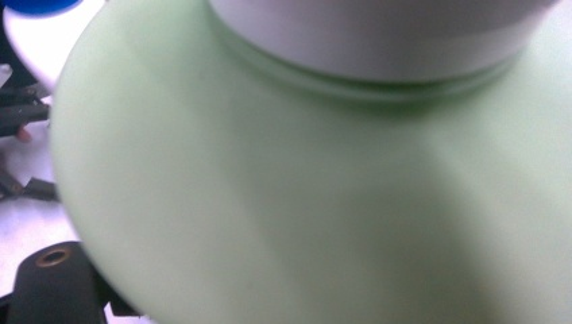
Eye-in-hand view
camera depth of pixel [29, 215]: 30.6cm
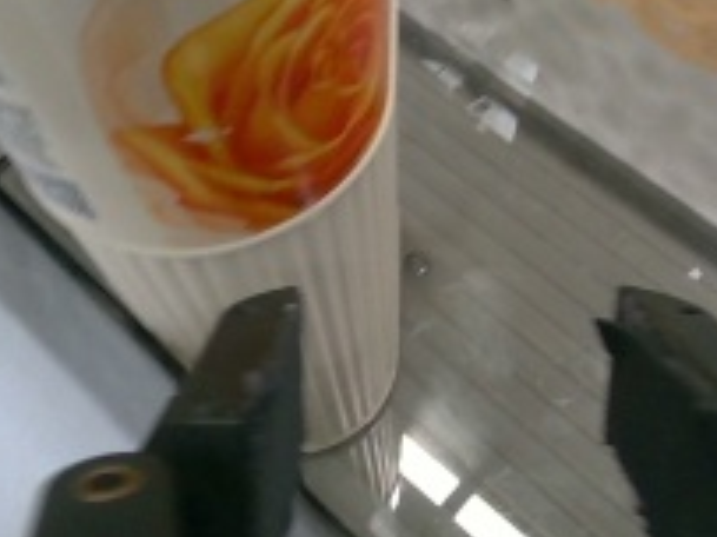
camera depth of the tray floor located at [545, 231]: 23.5cm
